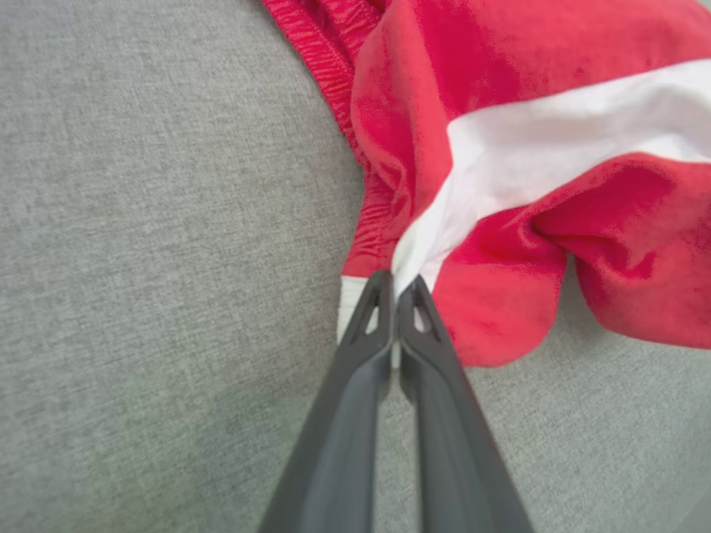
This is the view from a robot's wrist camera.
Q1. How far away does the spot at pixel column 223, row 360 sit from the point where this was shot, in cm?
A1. The depth is 11.8 cm.

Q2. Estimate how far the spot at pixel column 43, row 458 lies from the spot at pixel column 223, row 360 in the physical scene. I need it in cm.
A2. It comes to 4.7 cm.

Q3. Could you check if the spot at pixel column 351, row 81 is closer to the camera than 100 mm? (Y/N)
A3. N

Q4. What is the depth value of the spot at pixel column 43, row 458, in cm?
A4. Estimated at 9.8 cm.

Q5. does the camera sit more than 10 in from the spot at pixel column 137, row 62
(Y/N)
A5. N

